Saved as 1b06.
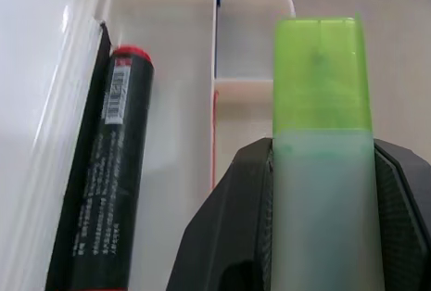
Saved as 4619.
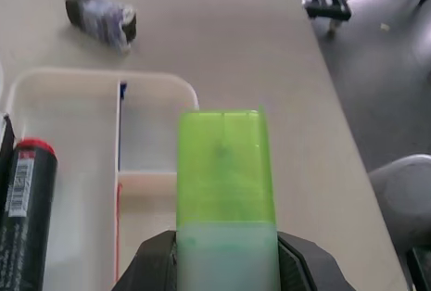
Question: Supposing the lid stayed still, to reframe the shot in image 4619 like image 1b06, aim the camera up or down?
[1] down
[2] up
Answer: 1

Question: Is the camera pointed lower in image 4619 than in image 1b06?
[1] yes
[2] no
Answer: 2

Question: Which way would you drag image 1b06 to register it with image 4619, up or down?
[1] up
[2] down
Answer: 2

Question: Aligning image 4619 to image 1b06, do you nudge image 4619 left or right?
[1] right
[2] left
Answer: 1

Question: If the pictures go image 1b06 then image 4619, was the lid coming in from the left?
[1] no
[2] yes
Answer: 1

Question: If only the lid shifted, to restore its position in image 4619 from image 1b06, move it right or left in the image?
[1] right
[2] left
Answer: 2

